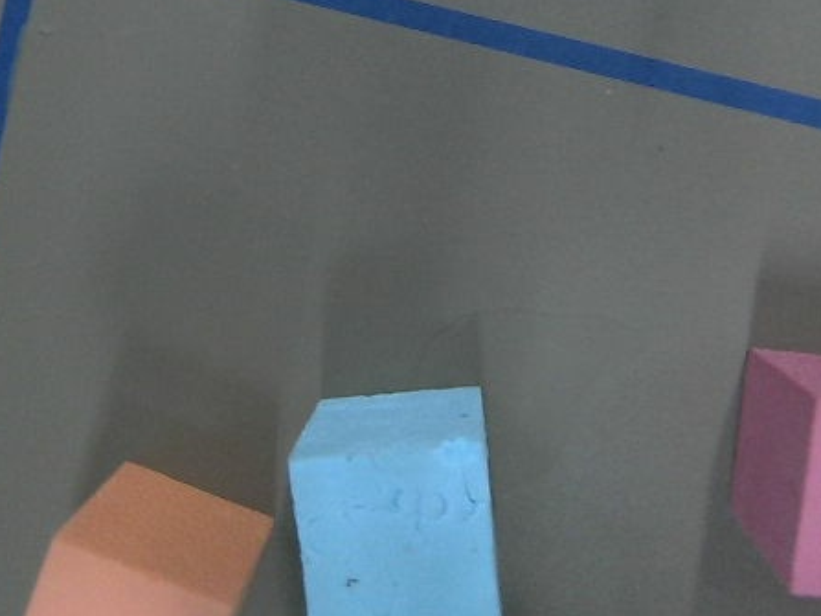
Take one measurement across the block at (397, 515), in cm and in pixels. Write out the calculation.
True span ≈ 5.8 cm
Opposite edges: (298, 524), (490, 507)
Span in pixels = √((490 − 298)² + (524 − 507)²) = 193 px
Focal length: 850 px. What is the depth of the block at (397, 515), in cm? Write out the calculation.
Depth = focal length × true span / span in pixels = 850 × 5.8 / 193 = 25.5 cm
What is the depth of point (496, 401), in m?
0.311
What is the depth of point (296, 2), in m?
0.305
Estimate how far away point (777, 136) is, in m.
0.300
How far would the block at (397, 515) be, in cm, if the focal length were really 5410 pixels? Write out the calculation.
Depth = focal length × true span / span in pixels = 5410 × 5.8 / 193 = 162.6 cm
